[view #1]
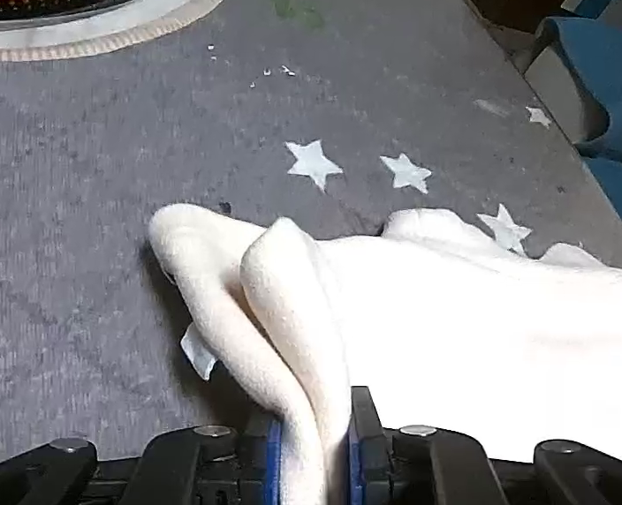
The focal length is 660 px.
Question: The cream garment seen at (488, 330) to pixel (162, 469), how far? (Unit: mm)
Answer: 144 millimetres

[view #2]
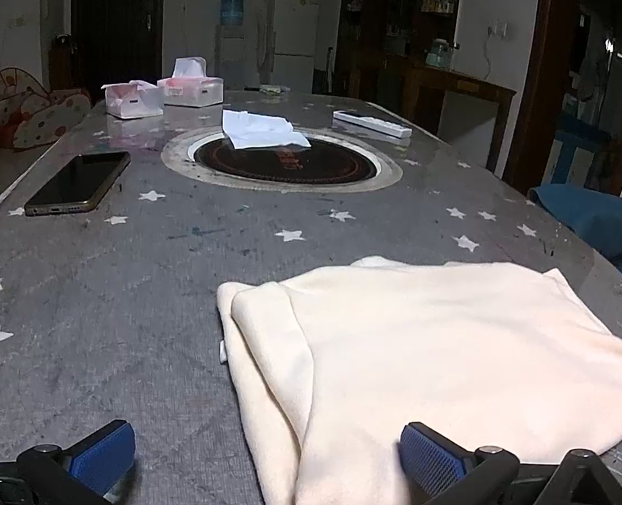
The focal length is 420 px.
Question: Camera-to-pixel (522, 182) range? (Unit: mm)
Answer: 2486 millimetres

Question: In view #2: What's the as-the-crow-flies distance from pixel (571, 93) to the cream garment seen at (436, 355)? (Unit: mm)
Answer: 3842 millimetres

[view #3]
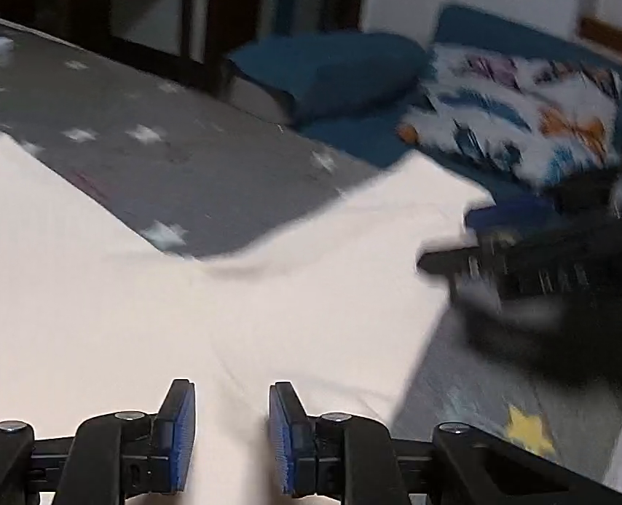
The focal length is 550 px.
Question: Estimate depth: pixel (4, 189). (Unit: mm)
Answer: 278 millimetres

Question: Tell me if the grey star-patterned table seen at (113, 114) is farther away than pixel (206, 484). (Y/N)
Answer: Y

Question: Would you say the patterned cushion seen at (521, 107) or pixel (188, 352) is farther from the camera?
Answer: the patterned cushion seen at (521, 107)

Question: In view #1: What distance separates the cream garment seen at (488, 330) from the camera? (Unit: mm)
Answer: 210 millimetres

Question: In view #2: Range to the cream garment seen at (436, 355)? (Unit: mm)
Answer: 203 millimetres

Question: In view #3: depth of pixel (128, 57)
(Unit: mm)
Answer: 2916 millimetres

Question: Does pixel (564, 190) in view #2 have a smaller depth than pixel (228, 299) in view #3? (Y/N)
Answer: N

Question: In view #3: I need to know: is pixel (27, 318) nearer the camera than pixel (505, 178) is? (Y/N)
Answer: Y

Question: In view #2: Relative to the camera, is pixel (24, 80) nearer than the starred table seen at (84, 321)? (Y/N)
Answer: N

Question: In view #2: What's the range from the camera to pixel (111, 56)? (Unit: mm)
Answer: 3982 millimetres

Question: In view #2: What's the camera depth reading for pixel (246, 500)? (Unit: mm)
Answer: 143 millimetres

